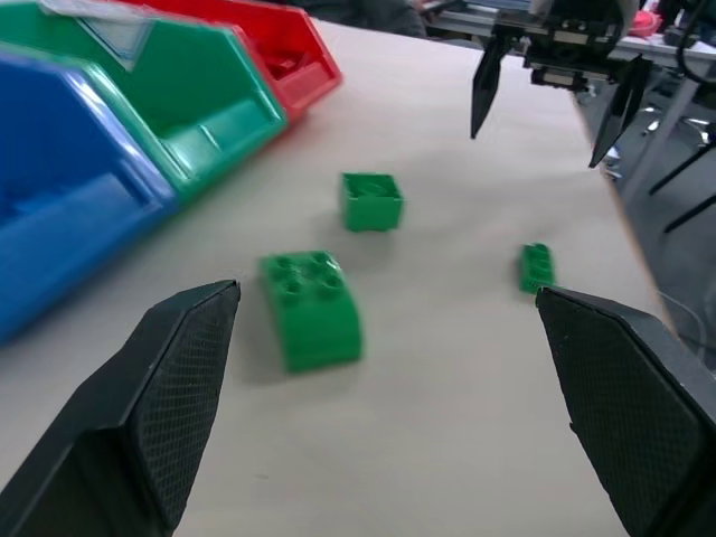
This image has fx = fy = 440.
1. Suppose the larger block at <83, 192> gets towed away from the green block at <314, 308>. Which side of the larger block at <83, 192> is at the back, left or right? Answer in JSON.
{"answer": "right"}
2. Suppose the larger block at <83, 192> leans over sideways onto the green block at <314, 308>. Which side of the larger block at <83, 192> should be propped, left or right, camera's view? Answer in JSON.
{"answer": "right"}
